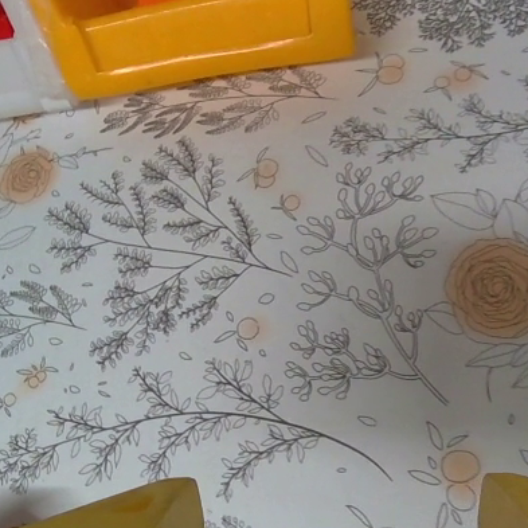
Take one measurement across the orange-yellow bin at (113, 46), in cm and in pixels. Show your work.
Physical size ≈ 12.0 cm
Opposite edges: (46, 38), (354, 38)
Apparent size = 354 − 46 = 308 px
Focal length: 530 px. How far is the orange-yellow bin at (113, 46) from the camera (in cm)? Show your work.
Depth = focal length × physical size ÷ apparent size = 530 × 12.0 ÷ 308 = 20.6 cm
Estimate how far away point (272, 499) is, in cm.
19.0
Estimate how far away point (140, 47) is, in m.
0.21
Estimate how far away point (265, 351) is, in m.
0.20
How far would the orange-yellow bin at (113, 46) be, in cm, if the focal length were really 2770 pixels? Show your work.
Depth = focal length × physical size ÷ apparent size = 2770 × 12.0 ÷ 308 = 107.9 cm
